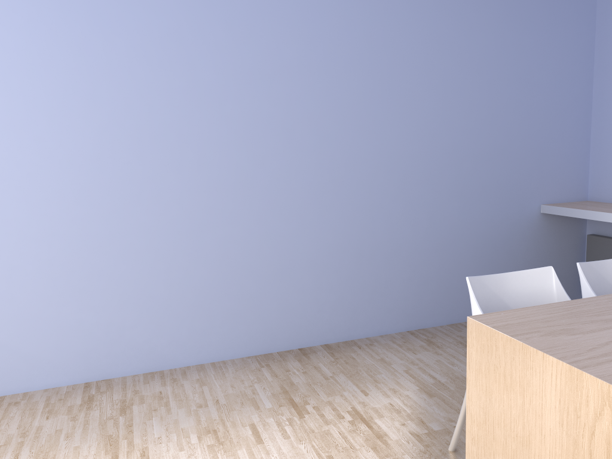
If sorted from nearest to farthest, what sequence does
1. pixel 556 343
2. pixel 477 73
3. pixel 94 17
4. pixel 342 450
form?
pixel 556 343 → pixel 342 450 → pixel 94 17 → pixel 477 73

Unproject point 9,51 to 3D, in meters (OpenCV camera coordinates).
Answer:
(-1.57, -0.94, 2.81)

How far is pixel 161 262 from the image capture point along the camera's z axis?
3205 mm

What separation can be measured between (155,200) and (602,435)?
2.53 m

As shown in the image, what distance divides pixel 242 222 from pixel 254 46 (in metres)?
1.07

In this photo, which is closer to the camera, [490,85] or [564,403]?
[564,403]

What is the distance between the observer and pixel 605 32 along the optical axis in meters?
3.94

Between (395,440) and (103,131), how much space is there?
2253mm

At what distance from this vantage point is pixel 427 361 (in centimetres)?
328

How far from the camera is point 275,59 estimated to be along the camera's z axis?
3.26 m

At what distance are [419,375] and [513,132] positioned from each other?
1959 millimetres

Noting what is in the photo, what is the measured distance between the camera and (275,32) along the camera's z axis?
3241 millimetres

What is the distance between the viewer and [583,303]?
1995 mm

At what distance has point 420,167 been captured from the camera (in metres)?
3.69

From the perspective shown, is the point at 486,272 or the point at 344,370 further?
the point at 486,272

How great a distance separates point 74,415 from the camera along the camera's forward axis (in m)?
2.77

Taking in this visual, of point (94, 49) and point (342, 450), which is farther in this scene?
point (94, 49)

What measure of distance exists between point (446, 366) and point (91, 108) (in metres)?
2.56

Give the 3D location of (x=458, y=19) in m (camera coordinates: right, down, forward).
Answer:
(1.05, -1.44, 3.63)

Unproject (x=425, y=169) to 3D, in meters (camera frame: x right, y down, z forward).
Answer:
(0.83, -0.42, 3.70)

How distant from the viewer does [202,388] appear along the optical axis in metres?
3.03

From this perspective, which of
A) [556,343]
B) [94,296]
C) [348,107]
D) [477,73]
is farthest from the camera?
[477,73]

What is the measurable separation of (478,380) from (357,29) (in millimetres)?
2396
